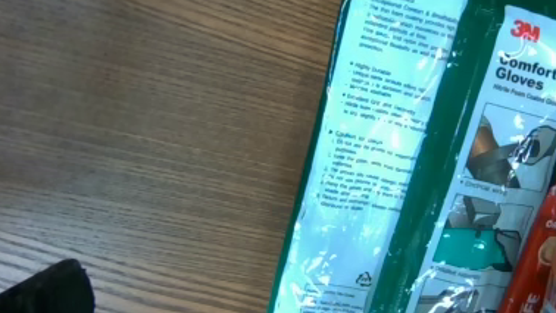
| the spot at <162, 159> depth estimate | 24.5 cm |
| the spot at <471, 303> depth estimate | 25.1 cm |
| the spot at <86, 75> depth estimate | 23.5 cm |
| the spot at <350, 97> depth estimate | 22.2 cm |
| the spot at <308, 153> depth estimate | 23.1 cm |
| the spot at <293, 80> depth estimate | 23.5 cm |
